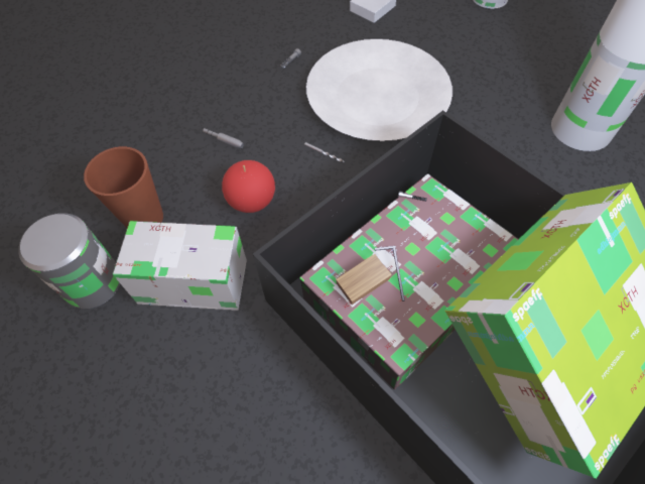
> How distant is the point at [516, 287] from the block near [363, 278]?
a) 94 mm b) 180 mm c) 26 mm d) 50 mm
b)
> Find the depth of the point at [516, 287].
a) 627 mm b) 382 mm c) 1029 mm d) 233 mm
b)
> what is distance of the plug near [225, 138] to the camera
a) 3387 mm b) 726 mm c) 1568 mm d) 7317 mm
b)
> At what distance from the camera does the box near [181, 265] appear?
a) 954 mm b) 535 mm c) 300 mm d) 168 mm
b)
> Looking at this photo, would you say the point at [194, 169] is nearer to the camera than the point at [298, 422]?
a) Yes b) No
b)
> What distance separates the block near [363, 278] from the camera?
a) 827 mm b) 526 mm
b)
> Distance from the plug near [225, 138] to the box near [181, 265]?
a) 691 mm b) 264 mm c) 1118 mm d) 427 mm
b)
